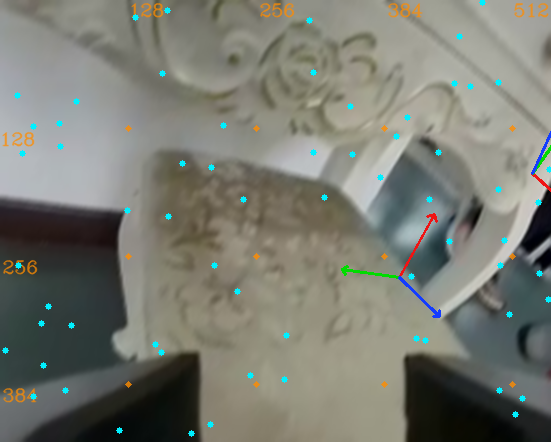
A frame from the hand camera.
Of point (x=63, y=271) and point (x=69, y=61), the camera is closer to point (x=69, y=61).
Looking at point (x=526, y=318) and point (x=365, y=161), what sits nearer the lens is point (x=365, y=161).
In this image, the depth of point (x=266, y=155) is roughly 72 centimetres.
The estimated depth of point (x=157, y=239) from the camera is 21 centimetres.
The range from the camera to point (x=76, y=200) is 61 centimetres.
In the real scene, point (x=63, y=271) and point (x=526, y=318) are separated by 180 centimetres, point to point.
